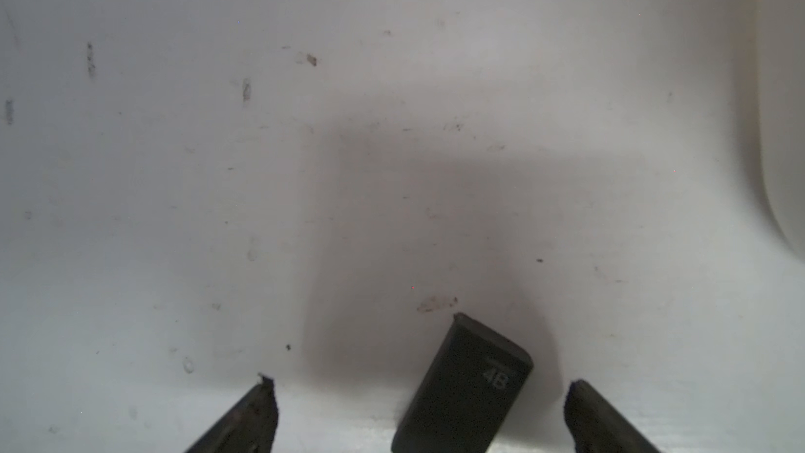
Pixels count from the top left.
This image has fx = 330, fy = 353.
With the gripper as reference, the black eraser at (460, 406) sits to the right.
